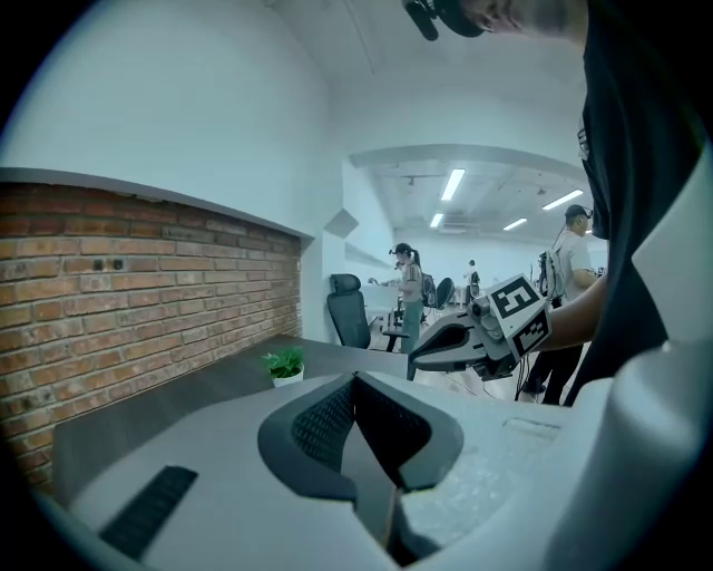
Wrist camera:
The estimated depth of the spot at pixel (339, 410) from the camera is 0.080 meters.
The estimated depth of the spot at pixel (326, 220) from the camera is 1.138 meters.
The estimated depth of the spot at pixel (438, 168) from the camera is 2.468 meters.
